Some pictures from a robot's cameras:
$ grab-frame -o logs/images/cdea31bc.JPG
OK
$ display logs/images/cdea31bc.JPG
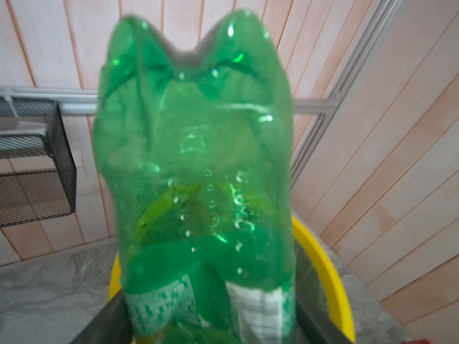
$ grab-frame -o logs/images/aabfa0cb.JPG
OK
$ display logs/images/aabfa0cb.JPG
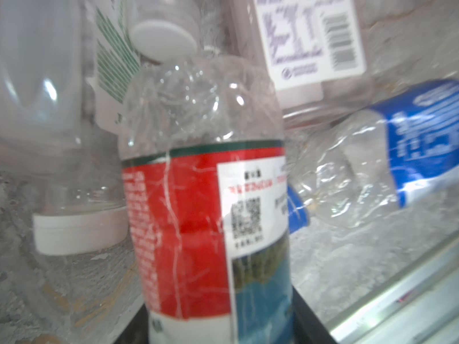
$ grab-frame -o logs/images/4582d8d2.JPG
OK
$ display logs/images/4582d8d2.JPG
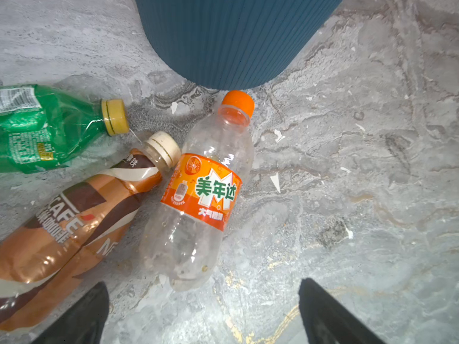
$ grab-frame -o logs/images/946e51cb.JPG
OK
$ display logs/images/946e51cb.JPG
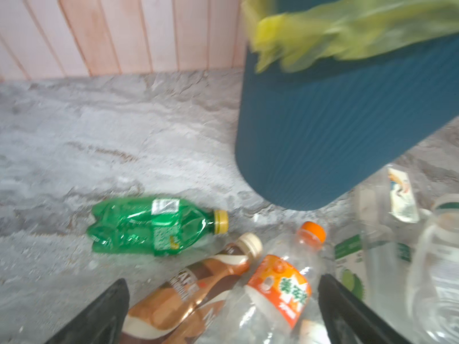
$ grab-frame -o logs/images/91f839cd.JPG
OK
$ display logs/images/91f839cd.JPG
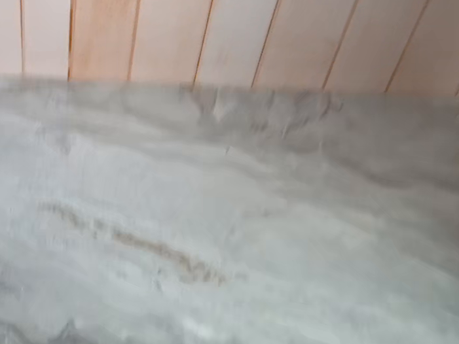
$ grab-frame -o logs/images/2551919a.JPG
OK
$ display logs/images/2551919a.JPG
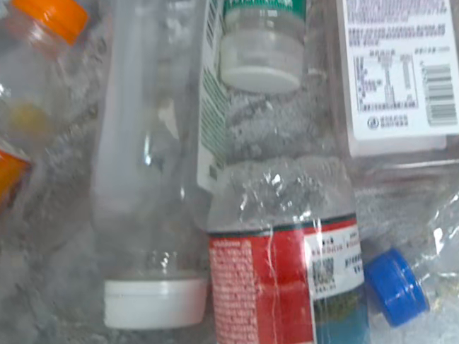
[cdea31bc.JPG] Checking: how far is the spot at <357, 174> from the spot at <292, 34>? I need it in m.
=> 0.450
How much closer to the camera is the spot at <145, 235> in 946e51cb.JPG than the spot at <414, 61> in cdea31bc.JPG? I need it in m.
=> 0.326
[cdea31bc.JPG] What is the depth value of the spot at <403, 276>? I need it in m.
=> 0.612
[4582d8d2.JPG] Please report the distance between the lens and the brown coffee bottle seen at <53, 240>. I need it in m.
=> 0.114
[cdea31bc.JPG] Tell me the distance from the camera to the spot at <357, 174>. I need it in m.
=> 0.676
